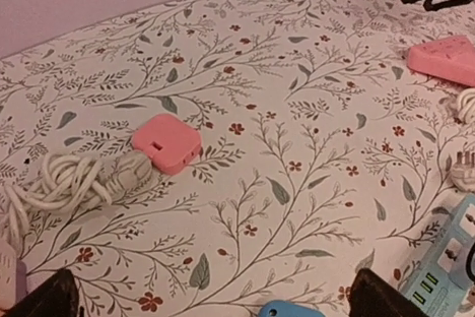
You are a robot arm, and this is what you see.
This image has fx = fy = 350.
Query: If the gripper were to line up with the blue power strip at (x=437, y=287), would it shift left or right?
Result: I'd say right.
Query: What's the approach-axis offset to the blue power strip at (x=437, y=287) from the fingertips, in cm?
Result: Something like 7.8 centimeters.
